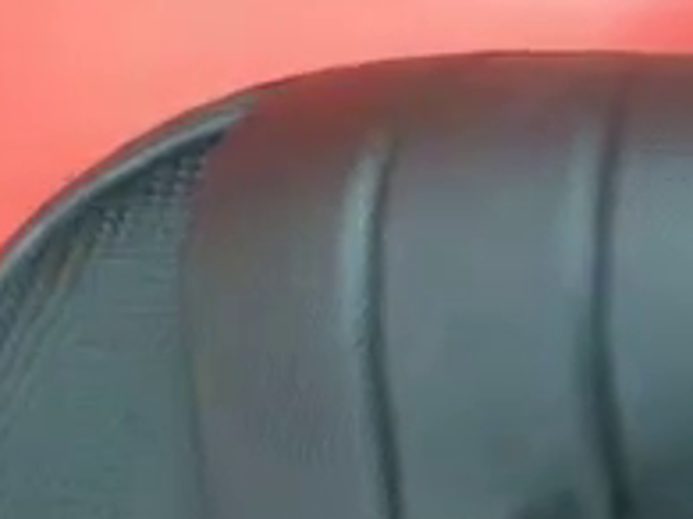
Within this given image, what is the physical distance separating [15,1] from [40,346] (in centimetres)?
5.6

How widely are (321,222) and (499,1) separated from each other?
58 mm

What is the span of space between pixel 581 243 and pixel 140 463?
0.073 m

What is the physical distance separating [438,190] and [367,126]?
0.041ft

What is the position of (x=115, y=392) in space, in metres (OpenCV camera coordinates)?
(-0.028, 0.017, 0.150)

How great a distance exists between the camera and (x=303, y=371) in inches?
4.68

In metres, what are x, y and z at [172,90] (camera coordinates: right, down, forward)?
(-0.023, -0.024, 0.175)

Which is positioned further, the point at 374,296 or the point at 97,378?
the point at 97,378

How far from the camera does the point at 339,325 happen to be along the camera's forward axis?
0.114m

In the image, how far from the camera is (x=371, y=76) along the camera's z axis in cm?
12.5

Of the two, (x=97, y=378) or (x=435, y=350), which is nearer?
(x=435, y=350)

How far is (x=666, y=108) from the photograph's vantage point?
0.102 meters

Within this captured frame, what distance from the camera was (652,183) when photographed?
0.323 ft

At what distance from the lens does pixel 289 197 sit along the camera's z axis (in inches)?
4.68

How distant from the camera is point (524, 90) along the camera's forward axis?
0.111m

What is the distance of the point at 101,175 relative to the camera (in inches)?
5.84

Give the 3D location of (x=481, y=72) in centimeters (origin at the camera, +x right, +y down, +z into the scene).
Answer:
(1.4, -1.9, 11.7)

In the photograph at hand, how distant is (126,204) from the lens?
0.485 feet

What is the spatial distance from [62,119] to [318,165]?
7.4cm

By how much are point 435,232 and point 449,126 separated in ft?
0.036
